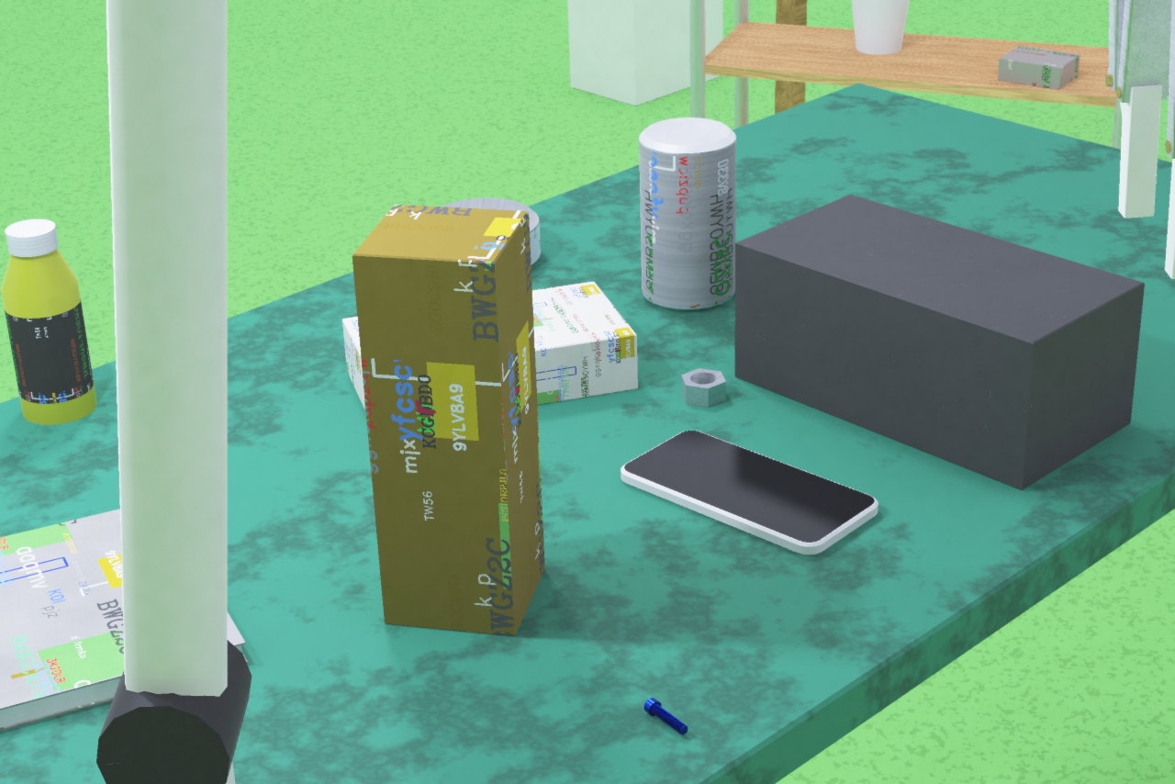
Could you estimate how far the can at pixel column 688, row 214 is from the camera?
135.8 cm
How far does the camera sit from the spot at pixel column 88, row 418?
127.6 cm
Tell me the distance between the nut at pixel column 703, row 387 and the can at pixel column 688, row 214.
15.5 cm
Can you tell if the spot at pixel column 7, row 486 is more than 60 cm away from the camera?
yes
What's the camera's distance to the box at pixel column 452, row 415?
98.4 cm
